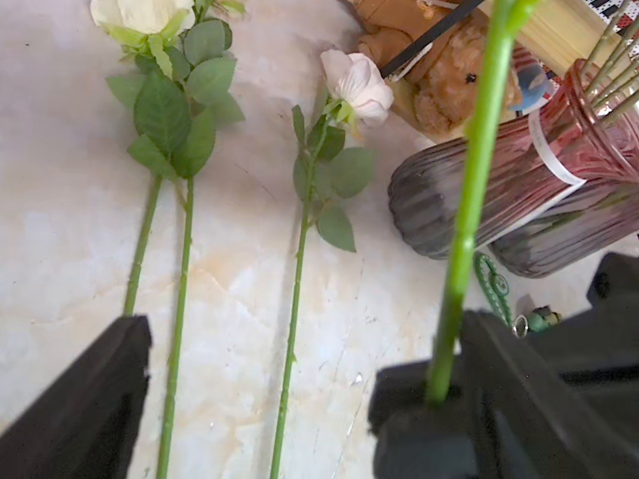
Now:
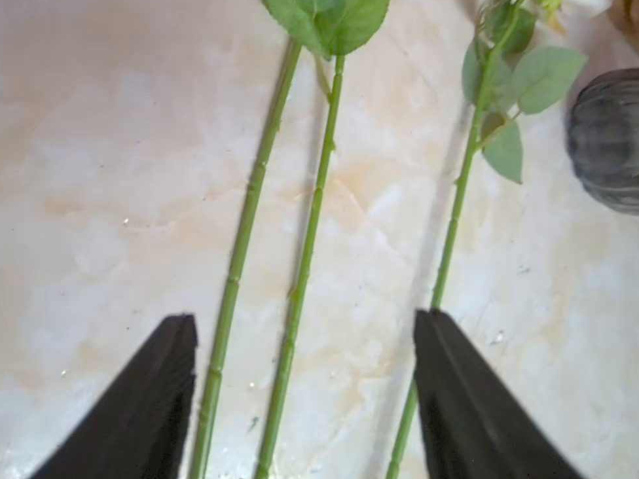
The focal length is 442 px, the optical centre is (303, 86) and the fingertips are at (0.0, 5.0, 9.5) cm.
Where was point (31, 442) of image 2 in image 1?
out of view
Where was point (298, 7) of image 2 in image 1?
[152, 151]
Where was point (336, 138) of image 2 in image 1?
[194, 237]
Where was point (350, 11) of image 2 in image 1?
[192, 147]
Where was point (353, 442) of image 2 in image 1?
out of view
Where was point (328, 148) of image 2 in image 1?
[188, 244]
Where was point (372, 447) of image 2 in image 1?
out of view
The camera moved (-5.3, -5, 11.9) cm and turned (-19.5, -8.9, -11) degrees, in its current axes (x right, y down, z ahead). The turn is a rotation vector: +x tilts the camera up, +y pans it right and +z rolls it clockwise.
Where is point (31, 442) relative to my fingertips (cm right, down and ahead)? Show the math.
In image 1: out of view, so can't triangulate
Depth by eye ≈ 16.1 cm
Right of the camera ≈ -10.0 cm
Down from the camera ≈ 12.2 cm
Offset = (right, down, depth) - fingertips = (-10.0, 12.2, 16.1) - (0.0, 5.0, 9.5) = (-10.0, 7.2, 6.6) cm
Between the fingers? no
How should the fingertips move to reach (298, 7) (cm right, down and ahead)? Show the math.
In image 1: (152, 151)
Lens distortion: small
Without the rotation = (152, 151) rotated by (19.5, 8.9, 11) degrees = (229, -23)
Disparity in x = 229 - 298 = -69 px
Pixels from centre = 229 - 303 = -74 px
Depth = (focal length × move right - pixels from centre × move ahead) / disparity = (442 × (-5.3) - (-74) × 11.9) / (-69) = (-2342.6 - (-880.6)) / (-69) = -1462 / (-69) = 21.2 cm
Right of the camera ≈ -0.2 cm
Down from the camera ≈ -3.6 cm
Offset = (right, down, depth) - fingertips = (-0.2, -3.6, 21.2) - (0.0, 5.0, 9.5) = (-0.2, -8.6, 11.7) cm
Between the fingers? no
